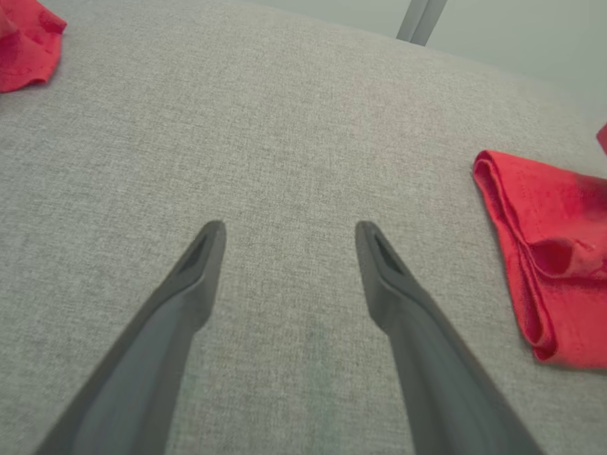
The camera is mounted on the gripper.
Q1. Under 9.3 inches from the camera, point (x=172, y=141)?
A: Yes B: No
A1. A

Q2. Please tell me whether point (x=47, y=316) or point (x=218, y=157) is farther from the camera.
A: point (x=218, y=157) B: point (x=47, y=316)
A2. A

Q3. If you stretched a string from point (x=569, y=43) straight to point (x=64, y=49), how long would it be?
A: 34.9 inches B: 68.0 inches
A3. A

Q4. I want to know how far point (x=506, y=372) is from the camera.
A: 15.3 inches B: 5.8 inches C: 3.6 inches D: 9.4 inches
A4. B

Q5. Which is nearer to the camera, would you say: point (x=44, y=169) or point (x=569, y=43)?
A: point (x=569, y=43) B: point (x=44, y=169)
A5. B

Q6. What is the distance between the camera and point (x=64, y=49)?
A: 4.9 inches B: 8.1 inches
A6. B

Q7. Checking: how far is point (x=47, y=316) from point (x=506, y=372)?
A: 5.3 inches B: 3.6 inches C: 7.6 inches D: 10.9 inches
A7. C

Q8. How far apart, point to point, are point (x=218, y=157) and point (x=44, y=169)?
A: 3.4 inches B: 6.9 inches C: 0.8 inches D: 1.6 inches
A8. A

